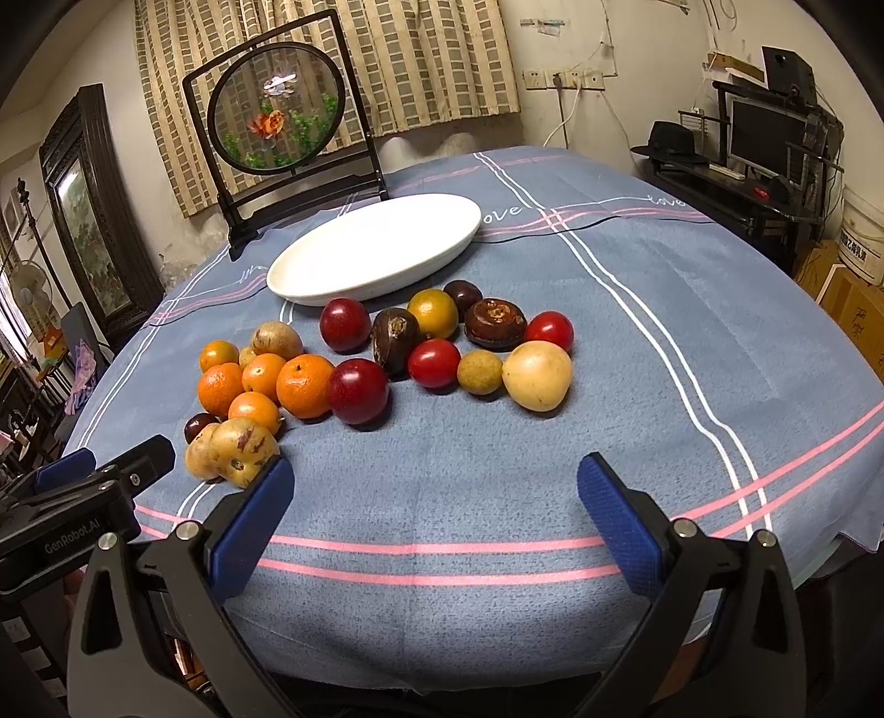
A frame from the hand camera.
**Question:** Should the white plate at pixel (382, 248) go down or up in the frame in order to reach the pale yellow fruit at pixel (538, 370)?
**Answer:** down

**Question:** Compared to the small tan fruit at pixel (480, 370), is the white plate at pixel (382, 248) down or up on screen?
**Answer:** up

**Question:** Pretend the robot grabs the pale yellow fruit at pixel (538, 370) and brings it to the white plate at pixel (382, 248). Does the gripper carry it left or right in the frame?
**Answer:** left

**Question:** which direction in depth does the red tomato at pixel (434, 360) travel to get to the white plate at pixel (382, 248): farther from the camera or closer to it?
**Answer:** farther

